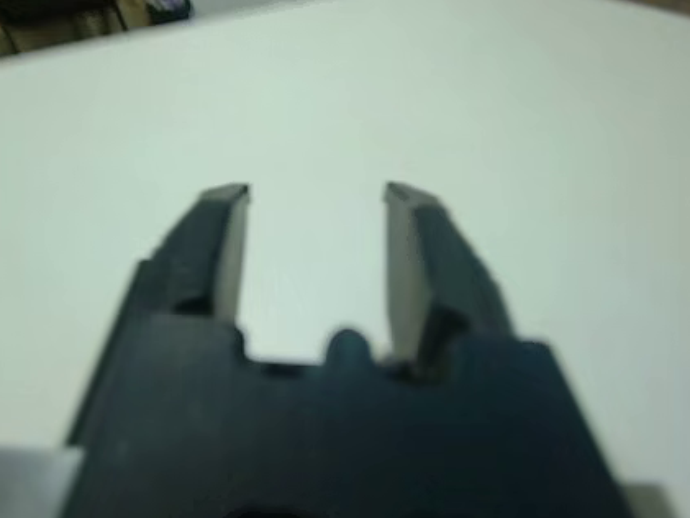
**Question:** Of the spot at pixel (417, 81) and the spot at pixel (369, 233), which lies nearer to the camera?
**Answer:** spot at pixel (369, 233)

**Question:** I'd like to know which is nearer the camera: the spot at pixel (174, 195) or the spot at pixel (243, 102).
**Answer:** spot at pixel (174, 195)

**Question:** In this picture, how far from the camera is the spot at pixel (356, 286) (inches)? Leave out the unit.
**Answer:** 10.5

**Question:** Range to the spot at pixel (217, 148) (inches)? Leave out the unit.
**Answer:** 14.3

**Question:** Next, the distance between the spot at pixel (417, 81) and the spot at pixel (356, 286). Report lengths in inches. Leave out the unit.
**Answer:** 11.0

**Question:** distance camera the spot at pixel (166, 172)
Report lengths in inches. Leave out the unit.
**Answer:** 13.3

